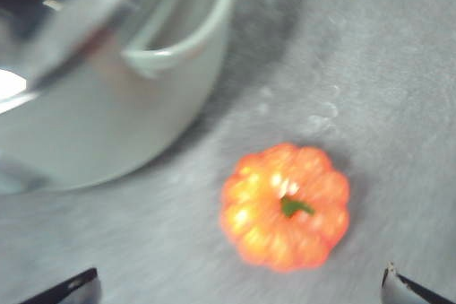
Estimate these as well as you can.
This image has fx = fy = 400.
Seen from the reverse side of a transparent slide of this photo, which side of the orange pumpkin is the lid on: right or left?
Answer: right
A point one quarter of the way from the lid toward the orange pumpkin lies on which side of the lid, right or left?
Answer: right
